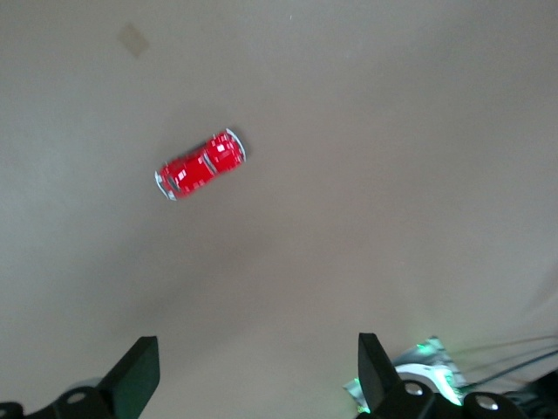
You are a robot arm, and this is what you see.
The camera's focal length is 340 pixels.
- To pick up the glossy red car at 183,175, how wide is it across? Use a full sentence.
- The estimated width of the glossy red car at 183,175 is 4.3 cm.
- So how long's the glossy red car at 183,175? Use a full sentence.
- The overall length of the glossy red car at 183,175 works out to 11.9 cm.
